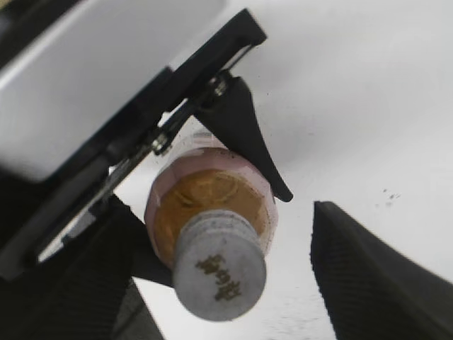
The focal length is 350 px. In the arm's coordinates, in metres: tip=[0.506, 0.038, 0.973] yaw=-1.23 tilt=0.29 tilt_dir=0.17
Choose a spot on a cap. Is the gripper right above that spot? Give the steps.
Cap: at (219, 267)
Going straight down, the gripper lands at: (224, 229)
Gap right in the image ≈ -0.003 m
Gap up in the image ≈ -0.004 m
Image right, in the arm's axes = (cos(yaw), sin(yaw)) = (cos(-1.23), sin(-1.23)) = (0.334, -0.942)
Image up, in the arm's axes = (-sin(yaw), cos(yaw)) = (0.942, 0.334)
Move = gap right · image right + gap up · image up = -0.003 · (0.334, -0.942) + (-0.004) · (0.942, 0.334) = (-0.005, 0.001) m
Target = tip + move = (0.506, 0.038) + (-0.005, 0.001) = (0.501, 0.039) m
Length of the move = √((-0.005)² + 0.001²) = 0.005 m
Lined up (within 0.02 m)? 0.005 < 0.02, so yes
